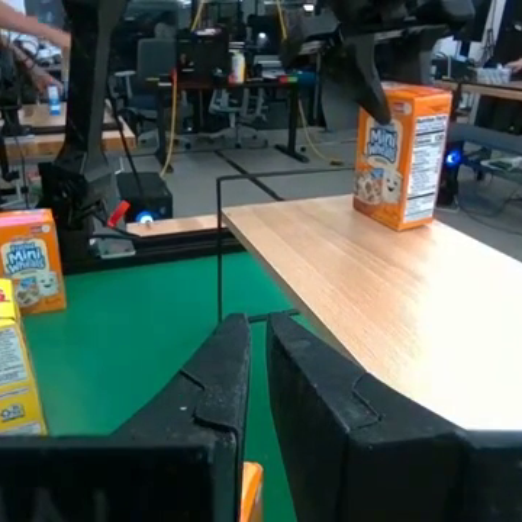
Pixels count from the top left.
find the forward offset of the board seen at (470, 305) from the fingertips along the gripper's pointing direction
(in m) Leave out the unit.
0.194

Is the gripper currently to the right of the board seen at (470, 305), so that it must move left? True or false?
False.

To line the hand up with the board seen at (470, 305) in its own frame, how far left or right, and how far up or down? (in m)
right by 0.157, then down by 0.085

